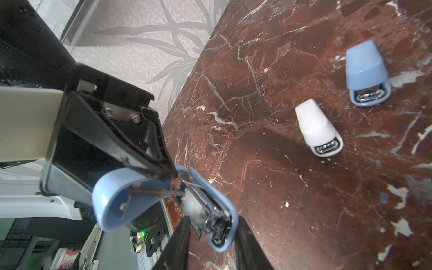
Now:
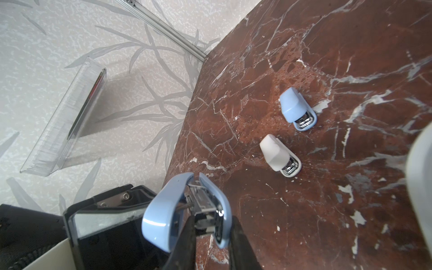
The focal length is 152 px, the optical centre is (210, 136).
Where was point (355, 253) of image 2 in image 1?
[380, 260]
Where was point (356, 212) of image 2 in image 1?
[403, 220]
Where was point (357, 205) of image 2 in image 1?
[408, 214]
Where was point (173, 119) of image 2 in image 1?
[185, 56]
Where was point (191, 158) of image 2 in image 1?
[198, 105]
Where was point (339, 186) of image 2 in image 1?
[389, 185]
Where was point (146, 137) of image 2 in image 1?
[151, 68]
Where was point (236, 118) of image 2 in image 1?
[266, 70]
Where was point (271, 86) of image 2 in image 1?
[329, 37]
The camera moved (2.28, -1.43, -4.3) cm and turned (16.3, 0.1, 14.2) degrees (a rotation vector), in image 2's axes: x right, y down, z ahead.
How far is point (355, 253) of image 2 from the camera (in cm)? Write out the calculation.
Match in image 1: (380, 260)
Lens distortion: small, but non-square pixels can throw off triangulation
Depth by eye: about 13.3 cm
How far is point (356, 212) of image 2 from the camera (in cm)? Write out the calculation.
Match in image 1: (403, 220)
Lens distortion: small, but non-square pixels can throw off triangulation
Depth by eye: about 14.1 cm
